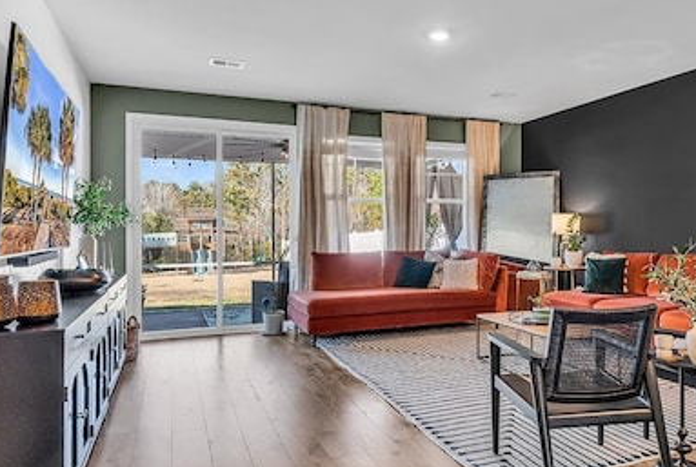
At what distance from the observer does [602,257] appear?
5587 millimetres

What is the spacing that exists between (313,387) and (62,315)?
203 cm

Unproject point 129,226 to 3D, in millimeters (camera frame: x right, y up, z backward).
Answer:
(-2224, 80, -5988)

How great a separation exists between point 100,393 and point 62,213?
126cm

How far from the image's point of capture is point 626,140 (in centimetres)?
589

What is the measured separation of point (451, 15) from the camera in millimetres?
3808

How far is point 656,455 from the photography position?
8.97 feet

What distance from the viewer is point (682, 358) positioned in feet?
8.43

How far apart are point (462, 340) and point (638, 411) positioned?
3202 mm

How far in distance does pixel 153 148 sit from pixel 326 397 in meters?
3.60

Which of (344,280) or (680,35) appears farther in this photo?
(344,280)

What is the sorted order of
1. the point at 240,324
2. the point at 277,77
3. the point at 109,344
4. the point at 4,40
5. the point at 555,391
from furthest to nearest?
1. the point at 240,324
2. the point at 277,77
3. the point at 109,344
4. the point at 4,40
5. the point at 555,391

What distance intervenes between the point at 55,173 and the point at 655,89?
17.8 ft

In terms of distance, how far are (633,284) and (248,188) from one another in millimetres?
4281

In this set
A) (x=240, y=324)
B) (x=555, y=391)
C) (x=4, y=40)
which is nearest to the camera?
(x=555, y=391)

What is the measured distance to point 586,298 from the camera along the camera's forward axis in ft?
17.3

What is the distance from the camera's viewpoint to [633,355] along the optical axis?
7.51 ft

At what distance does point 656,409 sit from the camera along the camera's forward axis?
226cm

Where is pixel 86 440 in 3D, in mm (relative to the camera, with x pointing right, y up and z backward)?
(-1241, -991, -2817)

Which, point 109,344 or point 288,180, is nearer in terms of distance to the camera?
point 109,344

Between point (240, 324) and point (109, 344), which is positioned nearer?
point (109, 344)

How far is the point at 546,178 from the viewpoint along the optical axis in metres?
6.83

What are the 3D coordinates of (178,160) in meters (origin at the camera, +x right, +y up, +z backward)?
(-1.81, 0.80, -6.25)
